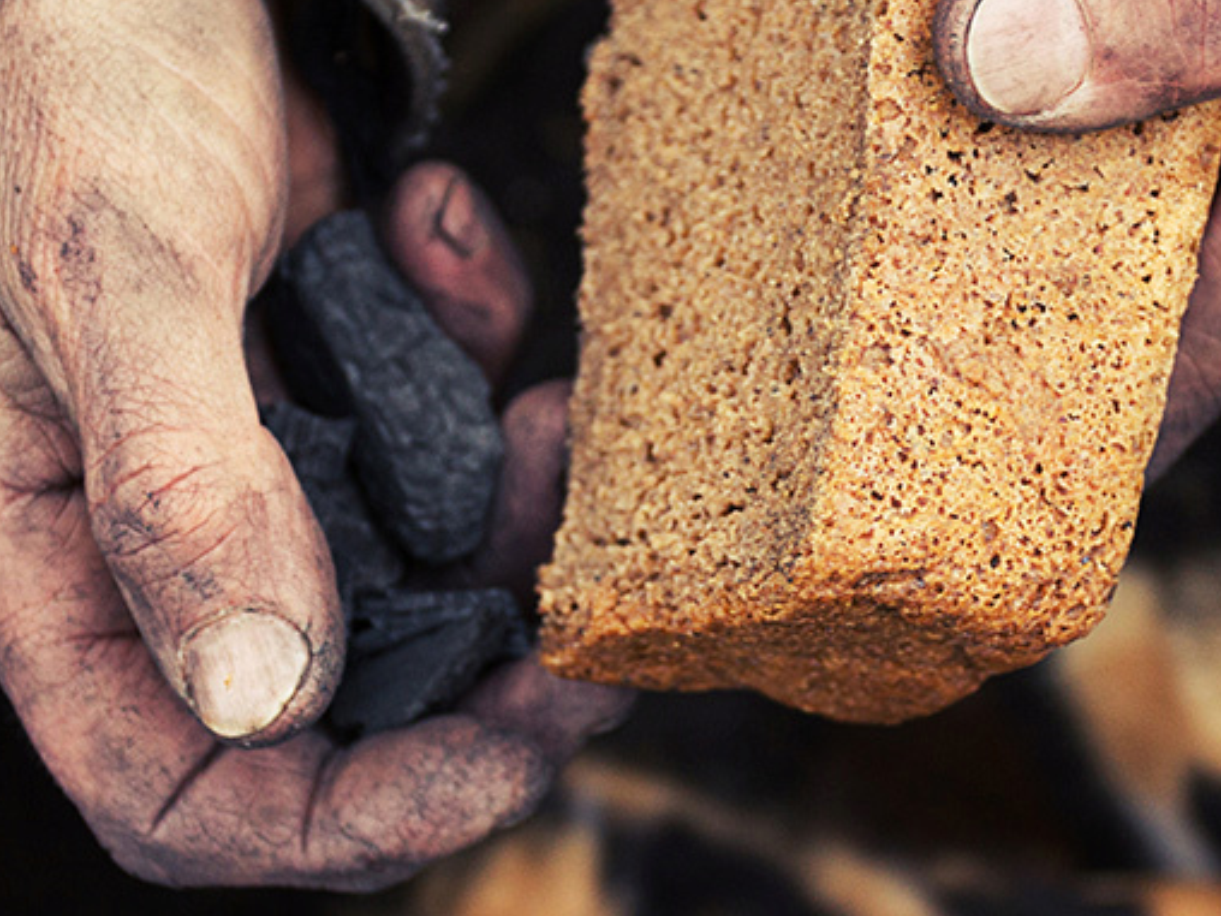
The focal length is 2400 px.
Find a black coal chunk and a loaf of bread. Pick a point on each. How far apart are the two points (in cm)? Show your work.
Black coal chunk: at (388, 388), depth: about 31.7 cm
Loaf of bread: at (859, 253), depth: about 27.5 cm
Difference in the image plane: about 6.2 cm
Depth difference = 31.7 - 27.5 = 4.2 cm
Total distance = sqrt(difference in the image plane^2 + depth difference^2) = sqrt(6.2^2 + 4.2^2) = 7.5 cm
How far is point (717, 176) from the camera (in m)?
0.305
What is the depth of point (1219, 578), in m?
0.400
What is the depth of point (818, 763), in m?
0.410
